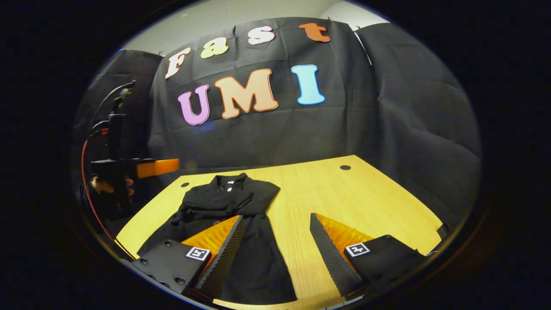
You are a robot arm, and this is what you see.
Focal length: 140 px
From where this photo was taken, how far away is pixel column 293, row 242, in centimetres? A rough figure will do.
27
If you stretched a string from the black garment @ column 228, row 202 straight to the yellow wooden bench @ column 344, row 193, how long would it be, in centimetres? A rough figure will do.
36
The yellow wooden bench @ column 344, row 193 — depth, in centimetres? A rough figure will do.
41
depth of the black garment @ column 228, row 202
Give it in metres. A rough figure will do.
0.39
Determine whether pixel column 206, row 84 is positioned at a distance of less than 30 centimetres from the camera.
No.
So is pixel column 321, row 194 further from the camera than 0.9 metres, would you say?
No.
